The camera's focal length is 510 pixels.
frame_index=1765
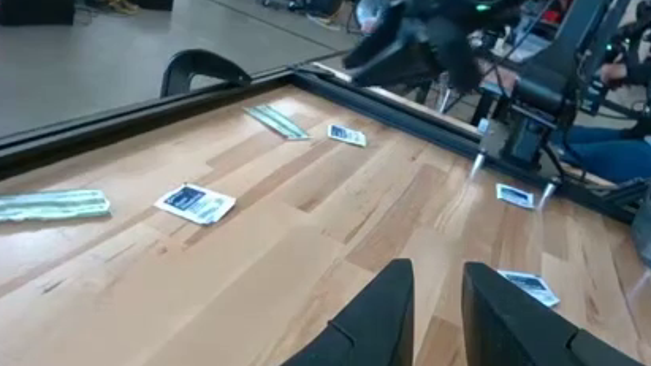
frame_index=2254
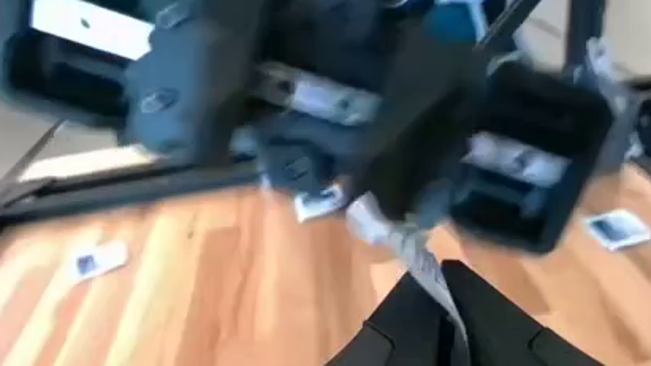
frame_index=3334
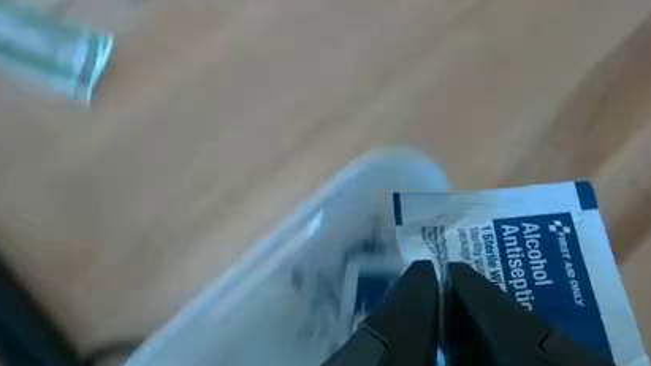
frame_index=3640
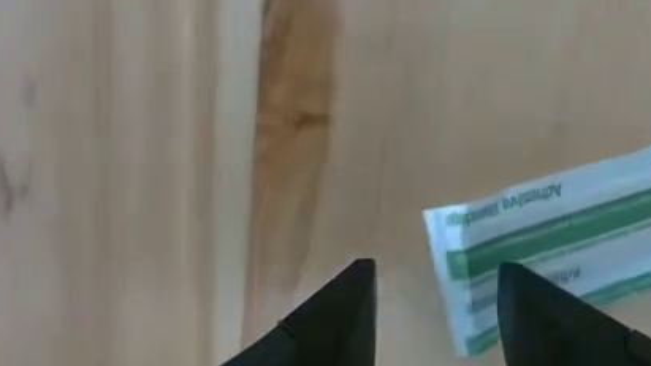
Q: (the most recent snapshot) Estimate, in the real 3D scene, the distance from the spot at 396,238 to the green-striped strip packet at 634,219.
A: 55 millimeters.
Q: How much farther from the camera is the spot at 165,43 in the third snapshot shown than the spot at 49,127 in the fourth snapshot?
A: 176 millimeters.
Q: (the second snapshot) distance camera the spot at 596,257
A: 440 millimeters.
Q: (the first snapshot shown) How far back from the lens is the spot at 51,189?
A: 412 millimeters.
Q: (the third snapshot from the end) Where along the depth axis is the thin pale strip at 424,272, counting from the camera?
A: 96 millimeters.
